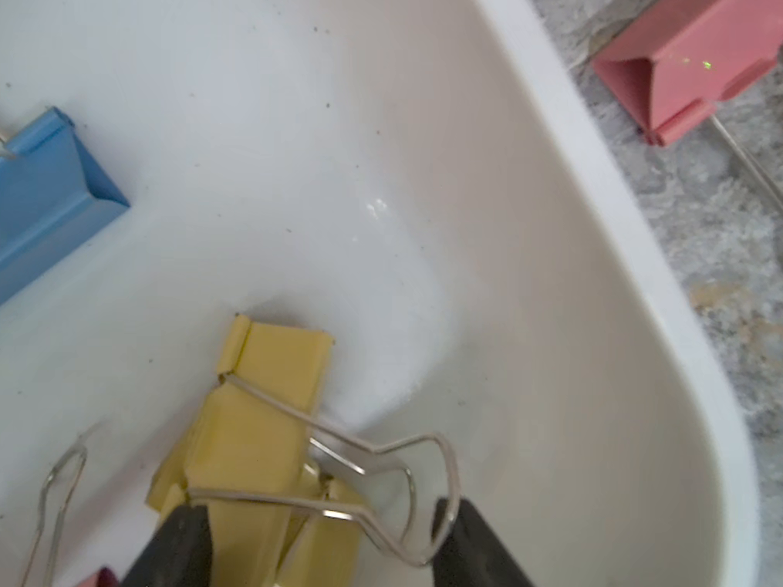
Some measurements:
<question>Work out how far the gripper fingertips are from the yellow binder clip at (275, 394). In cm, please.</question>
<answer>Roughly 2.4 cm.</answer>
